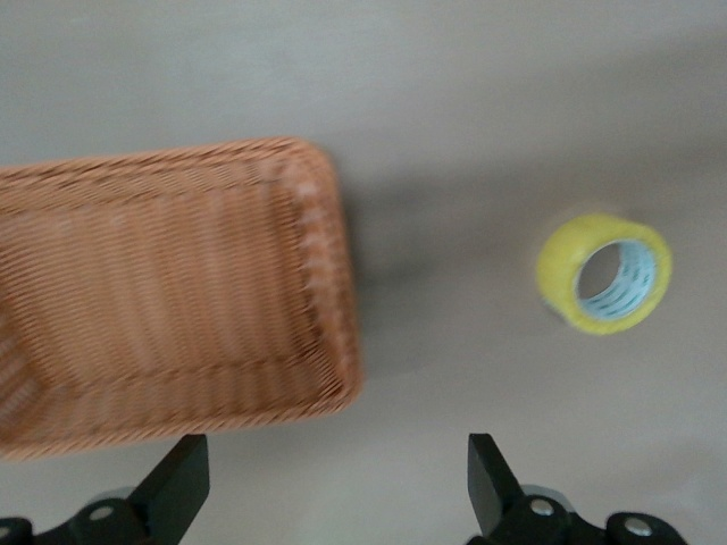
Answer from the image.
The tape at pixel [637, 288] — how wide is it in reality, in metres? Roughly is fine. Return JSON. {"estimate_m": 0.12}
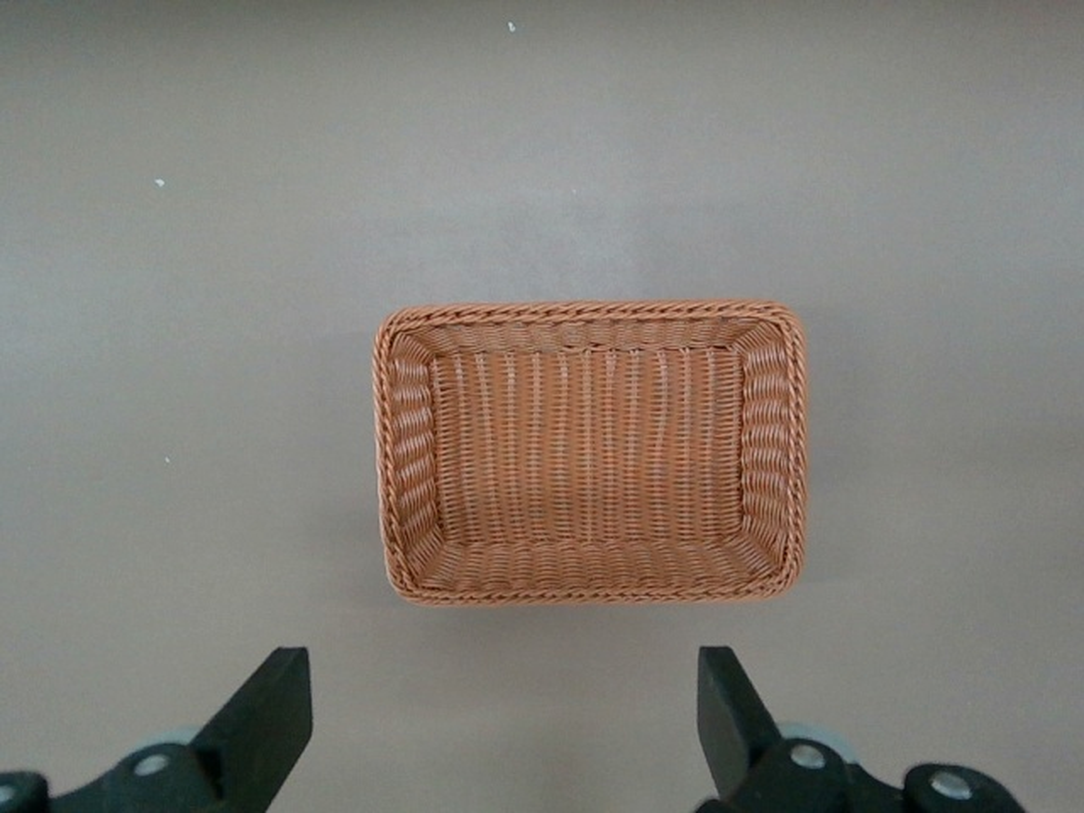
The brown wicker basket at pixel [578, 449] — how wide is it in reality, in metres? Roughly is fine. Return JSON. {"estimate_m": 0.24}
